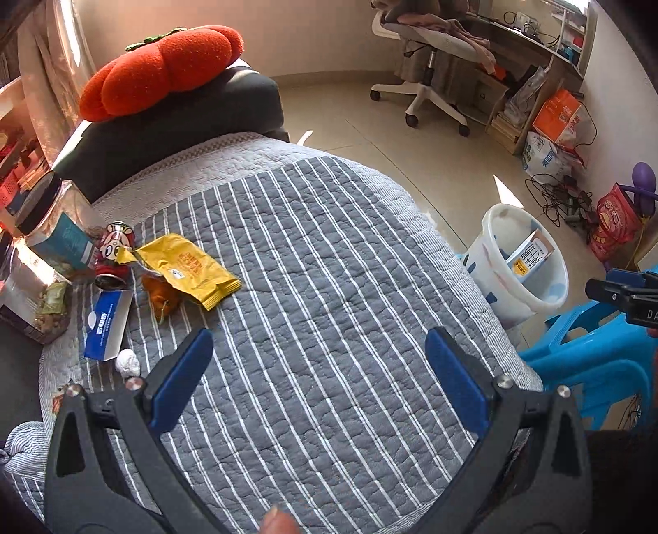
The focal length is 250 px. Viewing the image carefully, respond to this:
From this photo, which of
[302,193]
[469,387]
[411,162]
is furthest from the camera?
[411,162]

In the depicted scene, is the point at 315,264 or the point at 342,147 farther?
the point at 342,147

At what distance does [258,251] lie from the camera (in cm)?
30.3

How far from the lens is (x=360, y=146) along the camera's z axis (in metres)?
0.91

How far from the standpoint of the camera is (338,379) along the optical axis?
0.22 metres

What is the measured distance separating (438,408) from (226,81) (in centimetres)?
60.7

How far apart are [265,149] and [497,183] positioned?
98.1 centimetres

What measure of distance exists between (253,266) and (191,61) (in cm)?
35.3

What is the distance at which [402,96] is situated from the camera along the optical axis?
4.134 ft

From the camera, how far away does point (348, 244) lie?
308 millimetres

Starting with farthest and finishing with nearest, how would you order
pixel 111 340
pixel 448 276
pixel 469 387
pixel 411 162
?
pixel 411 162, pixel 448 276, pixel 111 340, pixel 469 387

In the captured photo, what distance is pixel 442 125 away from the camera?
3.576ft

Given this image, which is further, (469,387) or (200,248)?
(200,248)

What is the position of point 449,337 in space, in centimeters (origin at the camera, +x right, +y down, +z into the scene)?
(5.6, 3.4, 9.4)

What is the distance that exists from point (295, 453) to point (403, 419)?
0.11 m

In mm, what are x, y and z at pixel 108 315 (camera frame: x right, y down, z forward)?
(-240, 66, 211)

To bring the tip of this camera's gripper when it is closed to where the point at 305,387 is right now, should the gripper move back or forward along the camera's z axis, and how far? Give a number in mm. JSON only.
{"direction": "forward", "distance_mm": 90}

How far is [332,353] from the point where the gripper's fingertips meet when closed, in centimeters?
12.7

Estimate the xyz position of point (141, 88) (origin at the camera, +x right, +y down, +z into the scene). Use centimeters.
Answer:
(-27.6, -26.6, 25.5)

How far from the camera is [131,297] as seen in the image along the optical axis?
248mm

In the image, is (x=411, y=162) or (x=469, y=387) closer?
(x=469, y=387)

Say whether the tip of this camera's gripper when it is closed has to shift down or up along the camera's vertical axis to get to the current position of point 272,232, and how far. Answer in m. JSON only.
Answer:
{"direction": "up", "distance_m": 0.068}

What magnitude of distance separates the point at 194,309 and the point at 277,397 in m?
0.14

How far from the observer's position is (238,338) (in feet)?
0.81

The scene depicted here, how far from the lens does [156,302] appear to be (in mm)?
239

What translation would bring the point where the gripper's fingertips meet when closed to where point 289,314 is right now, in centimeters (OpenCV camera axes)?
(-3.0, 2.5, 13.1)

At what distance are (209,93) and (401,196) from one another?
1.280 ft
